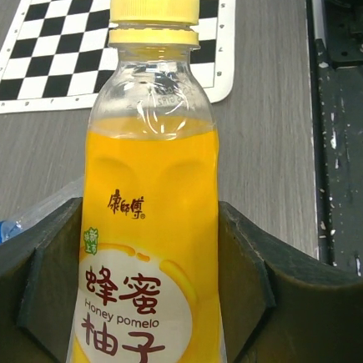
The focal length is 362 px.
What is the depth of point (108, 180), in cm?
11.6
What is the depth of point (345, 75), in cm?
37.6
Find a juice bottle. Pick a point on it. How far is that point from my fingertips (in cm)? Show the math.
Where the fingertips would meet: pixel (145, 207), depth ≈ 14.9 cm
Juice bottle: pixel (149, 238), depth ≈ 11.5 cm
Forward = object depth - fingertip depth = 11.5 - 14.9 = -3.4 cm
Right of the fingertips ≈ 0.2 cm
Down from the fingertips ≈ 0.5 cm
Distance = sqrt(forward^2 + right^2 + down^2) = sqrt((-3.4)^2 + 0.2^2 + 0.5^2) = 3.4 cm
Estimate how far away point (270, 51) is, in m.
0.415
